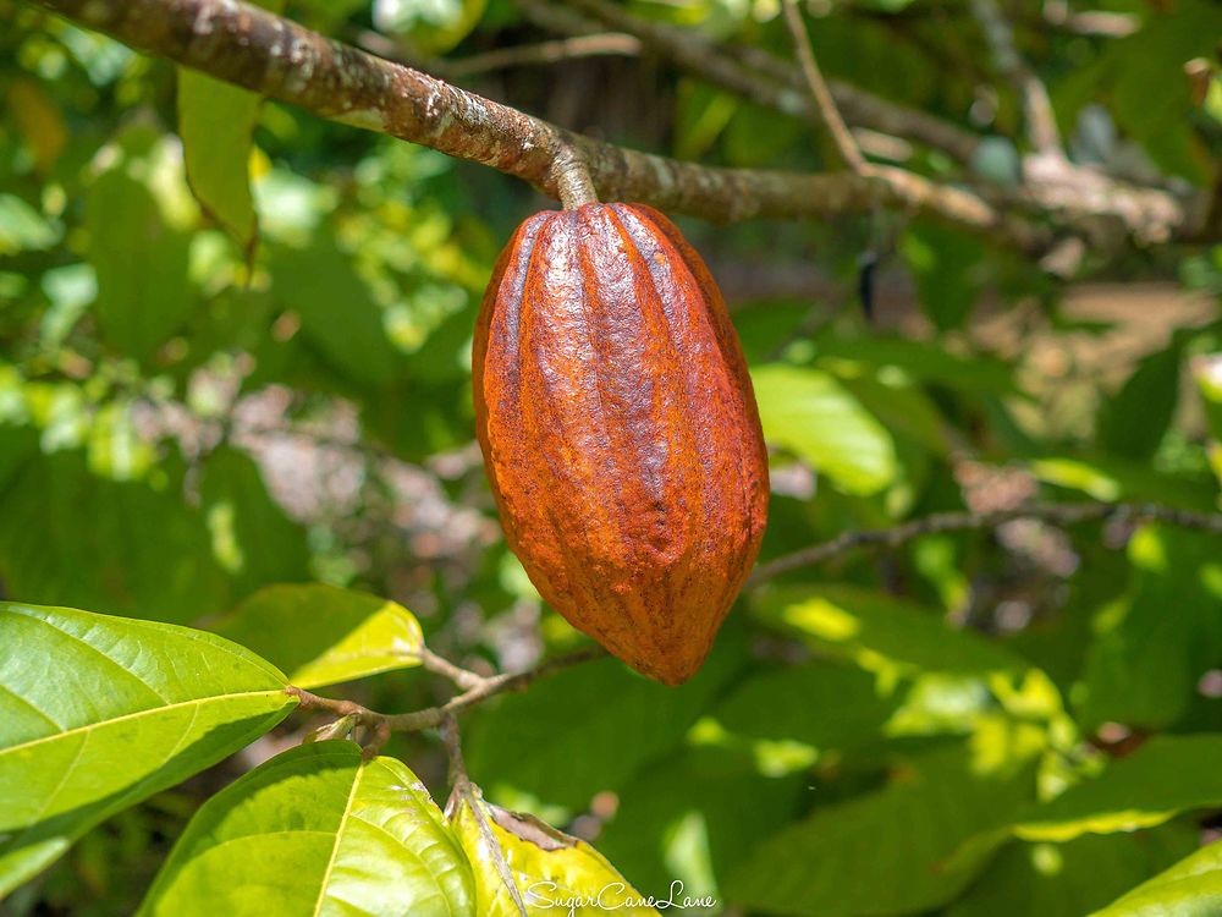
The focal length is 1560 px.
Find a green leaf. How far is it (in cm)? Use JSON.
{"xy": [882, 632], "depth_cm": 75.6}
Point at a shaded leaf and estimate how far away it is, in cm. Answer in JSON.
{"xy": [584, 730], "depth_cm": 78.0}
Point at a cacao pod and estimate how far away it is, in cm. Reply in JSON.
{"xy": [622, 430], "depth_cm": 47.8}
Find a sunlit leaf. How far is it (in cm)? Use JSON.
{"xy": [325, 632], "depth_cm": 59.2}
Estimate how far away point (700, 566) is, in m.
0.491
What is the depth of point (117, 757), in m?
0.453
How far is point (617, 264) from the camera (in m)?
0.484
